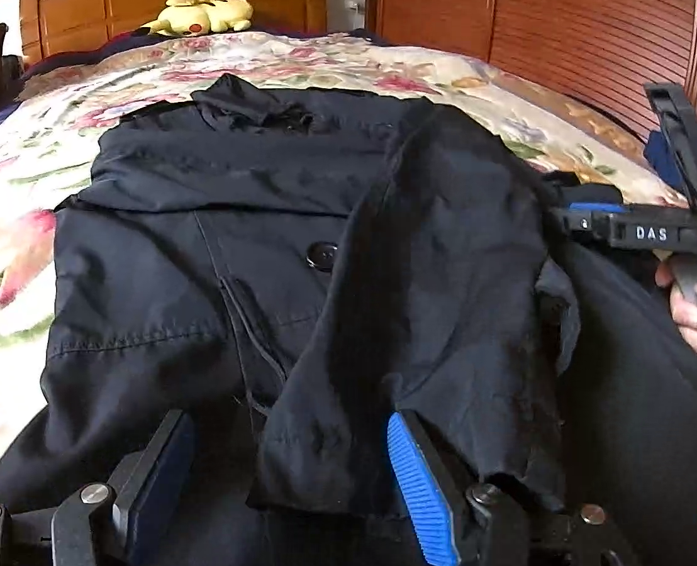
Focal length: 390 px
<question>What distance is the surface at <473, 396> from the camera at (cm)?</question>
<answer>11.1 cm</answer>
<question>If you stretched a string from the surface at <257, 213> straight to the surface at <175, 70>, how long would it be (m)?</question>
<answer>0.890 m</answer>
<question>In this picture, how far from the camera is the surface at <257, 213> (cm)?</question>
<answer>24.8 cm</answer>
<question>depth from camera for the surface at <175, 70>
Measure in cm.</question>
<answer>85.3 cm</answer>
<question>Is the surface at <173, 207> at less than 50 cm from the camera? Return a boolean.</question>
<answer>true</answer>
